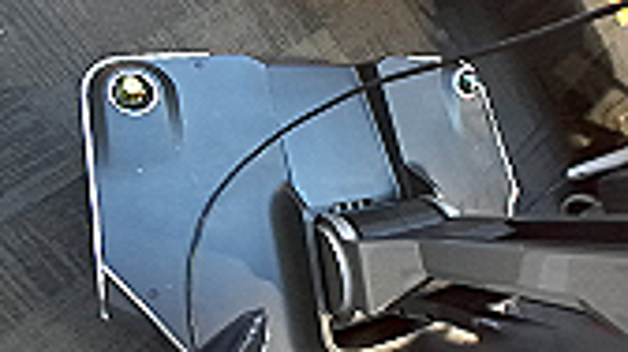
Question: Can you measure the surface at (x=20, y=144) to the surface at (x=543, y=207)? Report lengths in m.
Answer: 1.35 meters

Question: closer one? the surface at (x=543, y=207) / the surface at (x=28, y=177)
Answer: the surface at (x=28, y=177)

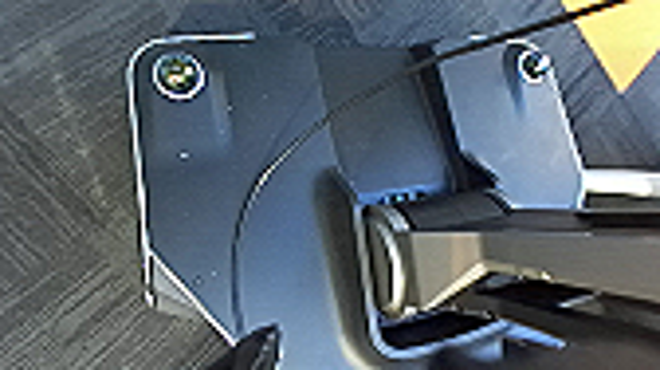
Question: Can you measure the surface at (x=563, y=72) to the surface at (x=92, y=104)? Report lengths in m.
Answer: 1.20 meters

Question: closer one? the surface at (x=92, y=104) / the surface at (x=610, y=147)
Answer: the surface at (x=92, y=104)

